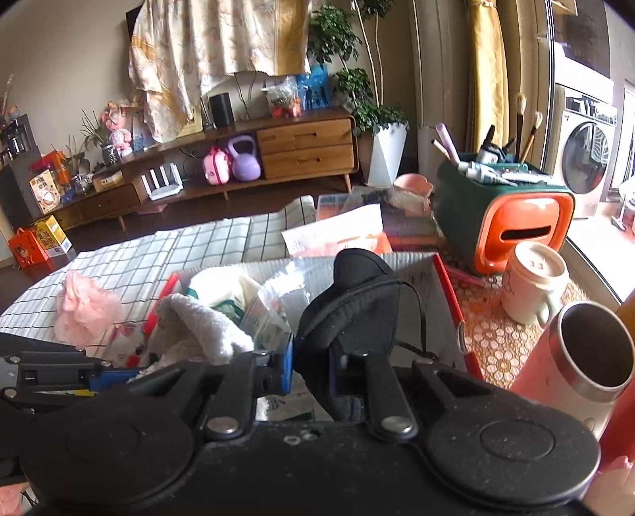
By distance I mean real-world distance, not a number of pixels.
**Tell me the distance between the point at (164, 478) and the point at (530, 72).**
That's roughly 162.9cm.

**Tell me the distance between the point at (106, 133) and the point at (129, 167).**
That's roughly 37.7cm.

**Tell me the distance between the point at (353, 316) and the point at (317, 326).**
That's roughly 2.1cm.

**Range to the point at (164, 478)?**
3.7cm from the camera.

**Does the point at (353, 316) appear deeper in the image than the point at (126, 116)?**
nope

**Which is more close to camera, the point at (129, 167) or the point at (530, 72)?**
Pretty sure it's the point at (530, 72).

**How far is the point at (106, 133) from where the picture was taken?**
153.4cm from the camera.

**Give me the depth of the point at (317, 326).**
About 14.2cm from the camera.

